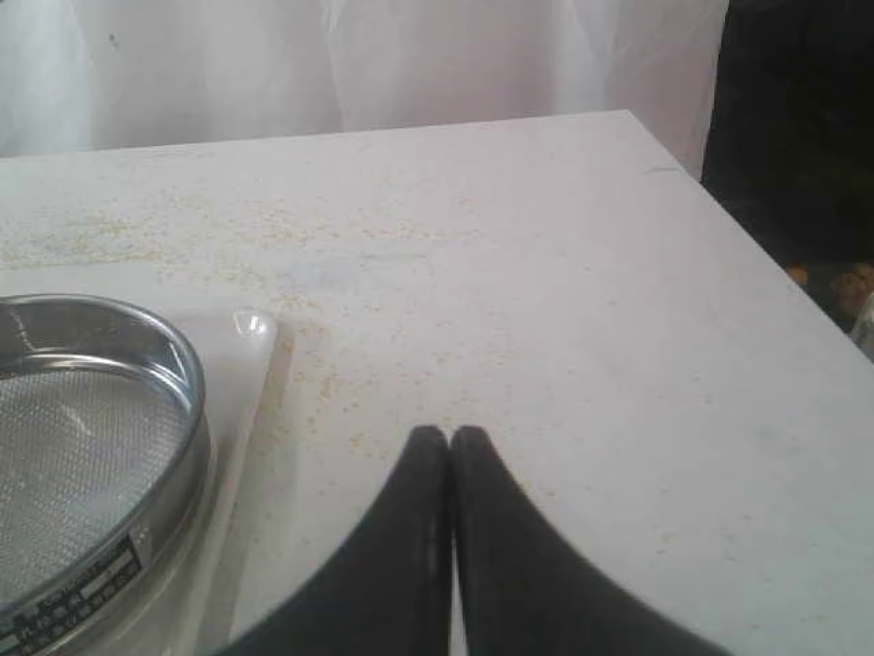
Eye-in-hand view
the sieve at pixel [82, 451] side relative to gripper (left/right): left
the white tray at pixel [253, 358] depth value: 408 millimetres
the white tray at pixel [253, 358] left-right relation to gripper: left
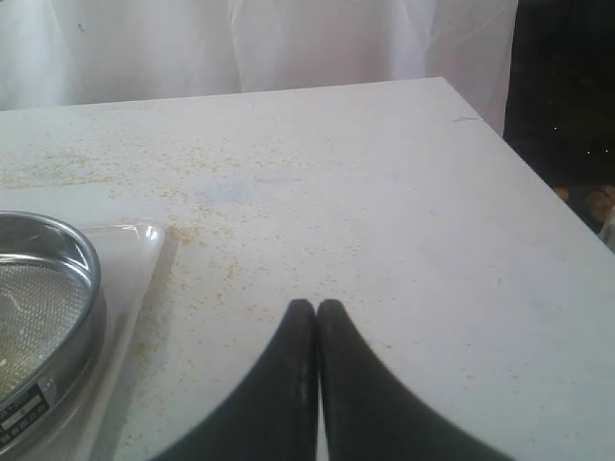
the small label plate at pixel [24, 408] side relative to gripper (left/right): left
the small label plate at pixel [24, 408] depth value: 243 millimetres
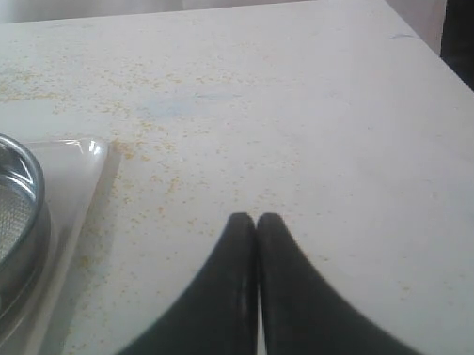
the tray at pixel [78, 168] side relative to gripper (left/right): left
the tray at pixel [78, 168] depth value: 407 millimetres
